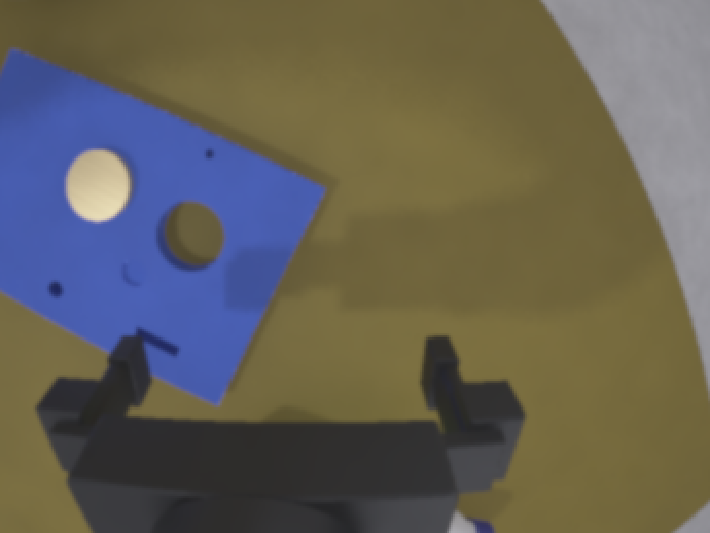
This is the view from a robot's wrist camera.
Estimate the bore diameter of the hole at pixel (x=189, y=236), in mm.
34
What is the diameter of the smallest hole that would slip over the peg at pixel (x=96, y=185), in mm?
34
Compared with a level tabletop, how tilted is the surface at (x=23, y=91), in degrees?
0
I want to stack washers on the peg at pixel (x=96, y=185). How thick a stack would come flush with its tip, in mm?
6
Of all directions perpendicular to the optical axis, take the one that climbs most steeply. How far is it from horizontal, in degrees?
14
